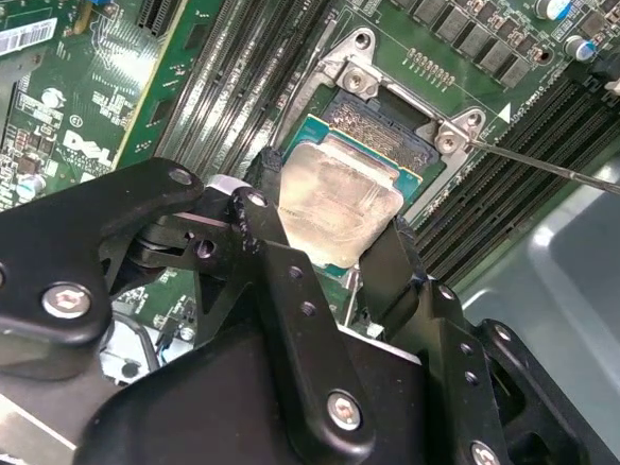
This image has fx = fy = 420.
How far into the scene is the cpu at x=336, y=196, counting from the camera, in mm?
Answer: Around 141 mm.
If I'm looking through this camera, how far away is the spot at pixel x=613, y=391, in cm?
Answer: 14.3 cm from the camera.
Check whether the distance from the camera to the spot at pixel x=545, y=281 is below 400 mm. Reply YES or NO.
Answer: YES
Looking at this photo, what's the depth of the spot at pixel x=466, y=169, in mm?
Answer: 184 mm or so.
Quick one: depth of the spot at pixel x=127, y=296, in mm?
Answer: It's about 227 mm away.
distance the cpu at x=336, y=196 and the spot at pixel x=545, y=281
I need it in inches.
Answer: Estimated: 4.3 in.
